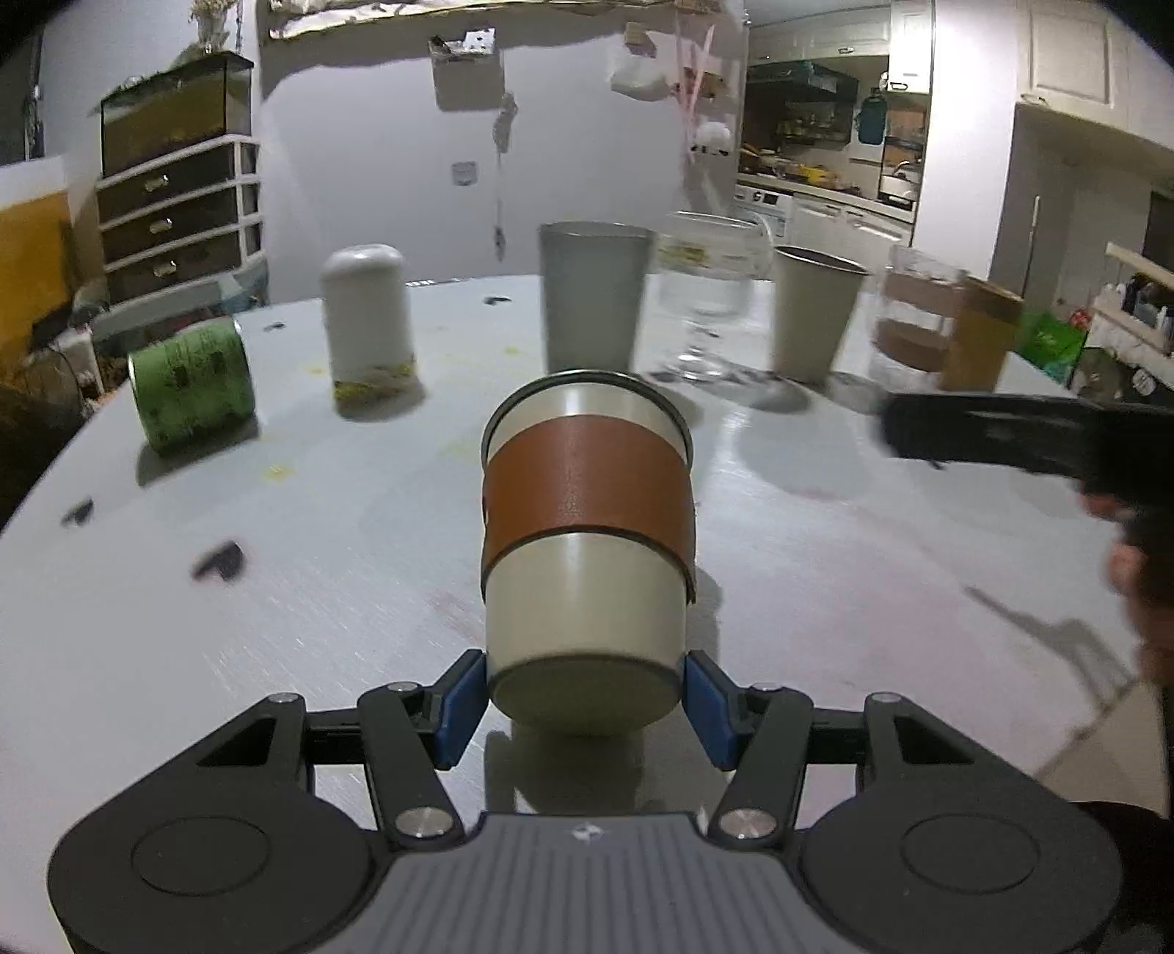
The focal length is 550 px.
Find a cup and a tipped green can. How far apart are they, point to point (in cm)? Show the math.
Cup: pixel (582, 543), depth ~ 12.8 cm
Tipped green can: pixel (191, 386), depth ~ 25.1 cm
Difference in the image plane ~ 24.7 cm
Depth difference = 25.1 - 12.8 = 12.3 cm
Distance = sqrt(difference in the image plane**2 + depth difference**2) = sqrt(24.7**2 + 12.3**2) = 27.6 cm
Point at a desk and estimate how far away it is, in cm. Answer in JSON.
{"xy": [293, 587], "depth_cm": 21.3}
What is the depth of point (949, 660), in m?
0.194
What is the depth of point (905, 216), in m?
1.695
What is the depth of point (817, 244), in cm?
228.1
